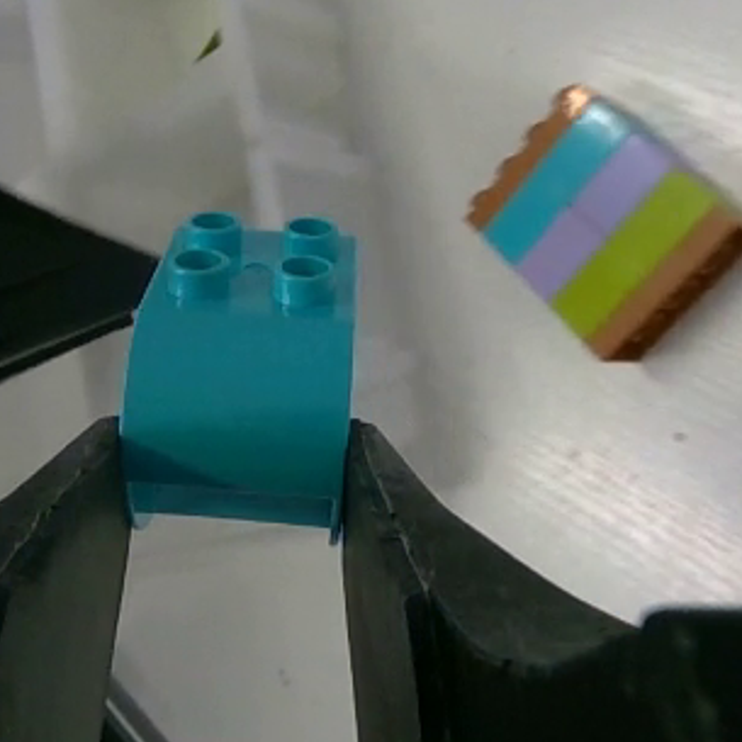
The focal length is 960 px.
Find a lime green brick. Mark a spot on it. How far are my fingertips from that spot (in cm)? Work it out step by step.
Where the fingertips would meet: at (234, 442), depth ≈ 14.9 cm
Lime green brick: at (679, 200), depth ≈ 30.2 cm
Ahead = object depth − fingertip depth = 30.2 − 14.9 = 15.3 cm
Right of the fingertips ≈ 13.6 cm
Down from the fingertips ≈ -5.7 cm
Total distance = √(ahead² + right² + down²) = √(15.3² + 13.6² + (-5.7)²) = 21.2 cm
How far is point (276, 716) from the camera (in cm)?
45.5
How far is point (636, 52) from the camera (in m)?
0.346
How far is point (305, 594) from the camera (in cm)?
44.5
